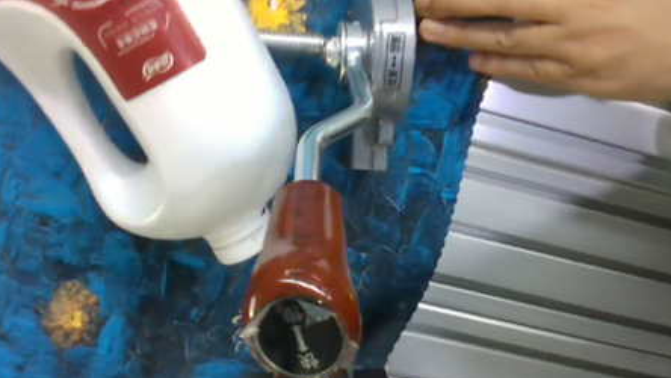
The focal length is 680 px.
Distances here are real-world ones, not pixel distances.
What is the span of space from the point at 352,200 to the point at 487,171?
0.314 ft

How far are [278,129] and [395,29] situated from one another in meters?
0.081

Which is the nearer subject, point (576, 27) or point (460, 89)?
point (576, 27)

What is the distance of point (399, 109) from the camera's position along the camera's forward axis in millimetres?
382

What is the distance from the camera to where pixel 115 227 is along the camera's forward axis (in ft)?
1.491

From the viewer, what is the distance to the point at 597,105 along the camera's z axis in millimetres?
472

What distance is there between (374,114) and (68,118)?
0.169 metres

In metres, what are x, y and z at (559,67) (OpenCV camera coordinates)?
(0.131, -0.071, 0.401)

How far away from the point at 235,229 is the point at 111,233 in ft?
0.402

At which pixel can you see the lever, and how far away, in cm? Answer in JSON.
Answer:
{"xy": [306, 247], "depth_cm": 19.9}

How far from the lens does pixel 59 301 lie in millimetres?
463

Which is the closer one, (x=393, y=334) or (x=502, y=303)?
(x=393, y=334)

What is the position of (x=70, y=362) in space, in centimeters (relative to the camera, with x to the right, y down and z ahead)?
(-18.4, 12.0, 47.4)

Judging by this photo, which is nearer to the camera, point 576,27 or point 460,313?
point 576,27

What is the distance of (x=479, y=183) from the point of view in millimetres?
477

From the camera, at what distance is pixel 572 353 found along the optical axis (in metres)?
0.517

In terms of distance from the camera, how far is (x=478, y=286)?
496 millimetres

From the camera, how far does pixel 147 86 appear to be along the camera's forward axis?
32.3 centimetres

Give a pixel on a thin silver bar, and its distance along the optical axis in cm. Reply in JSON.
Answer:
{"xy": [307, 156], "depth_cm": 31.5}
